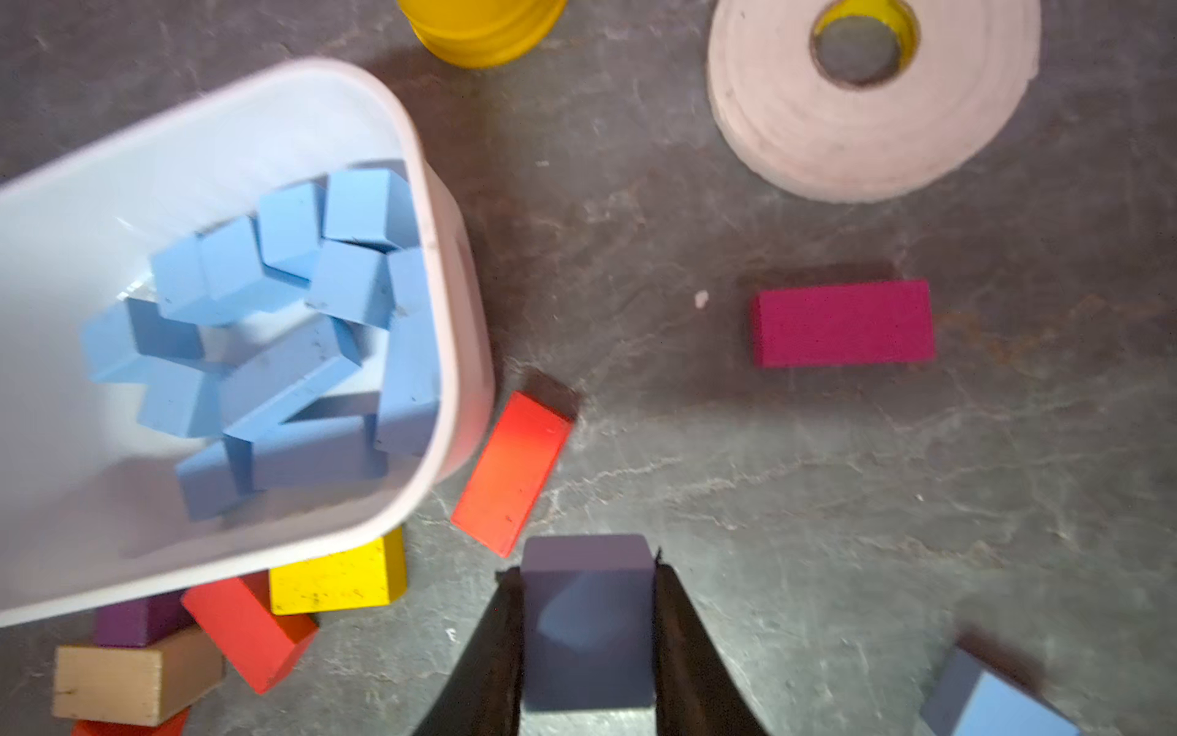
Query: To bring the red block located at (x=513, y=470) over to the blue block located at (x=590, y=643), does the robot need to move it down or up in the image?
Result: down
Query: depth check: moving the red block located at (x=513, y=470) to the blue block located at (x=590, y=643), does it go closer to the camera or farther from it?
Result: closer
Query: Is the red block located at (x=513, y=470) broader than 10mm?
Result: yes
